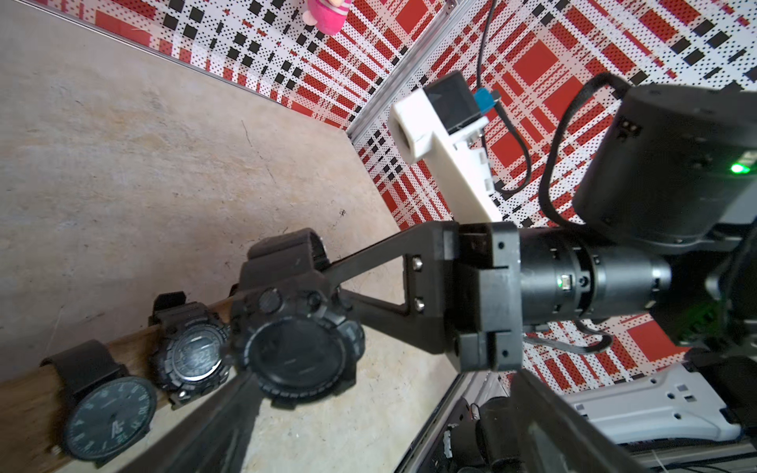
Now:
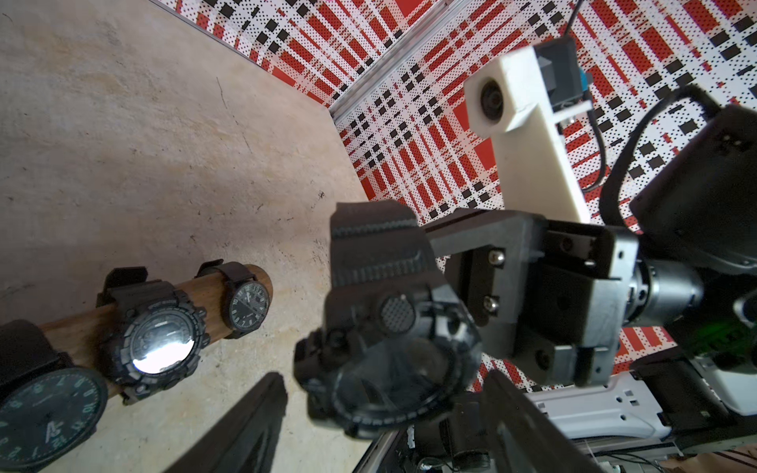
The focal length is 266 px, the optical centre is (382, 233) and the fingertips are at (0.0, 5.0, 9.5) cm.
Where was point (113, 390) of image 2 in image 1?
[162, 396]
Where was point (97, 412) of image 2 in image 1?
[150, 414]
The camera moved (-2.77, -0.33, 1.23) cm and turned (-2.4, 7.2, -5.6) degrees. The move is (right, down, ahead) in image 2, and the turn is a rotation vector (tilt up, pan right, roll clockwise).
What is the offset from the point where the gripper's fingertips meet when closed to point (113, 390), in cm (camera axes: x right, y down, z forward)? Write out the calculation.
In image 1: (162, 396)
Lens distortion: small
With the camera's turn undone = (162, 396) rotated by (2.4, -7.2, 5.6) degrees = (89, 375)
Parallax in x = 89 - 113 = -24 px
Pixels from centre = 89 - 382 = -293 px
Depth = (focal length * move right - pixels from centre * move ahead) / parallax = (266 * (-2.77) - (-293) * 1.23) / (-24) = (-736.82 - (-360.39)) / (-24) = -376.43 / (-24) = 15.7 cm
Right of the camera: about -15.9 cm
Down from the camera: about 8.7 cm
From the fingertips = (right, down, depth) - fingertips = (-15.9, 8.7, 15.7) - (0.0, 5.0, 9.5) = (-15.9, 3.7, 6.2) cm
Would the fingertips close on that exact spot? no
